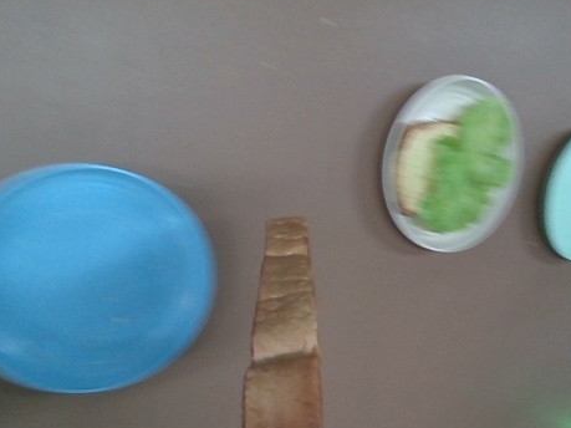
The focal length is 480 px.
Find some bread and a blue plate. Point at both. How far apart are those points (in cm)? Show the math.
Bread: at (414, 152), depth ≈ 52.8 cm
Blue plate: at (75, 276), depth ≈ 40.9 cm
Gap in the image plane ≈ 34.1 cm
Depth gap = 52.8 - 40.9 = 11.9 cm
Total distance = √(gap in the image plane² + depth gap²) = √(34.1² + 11.9²) = 36.1 cm
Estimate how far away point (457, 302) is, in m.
0.652
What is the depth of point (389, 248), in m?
0.575
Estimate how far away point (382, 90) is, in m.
0.513
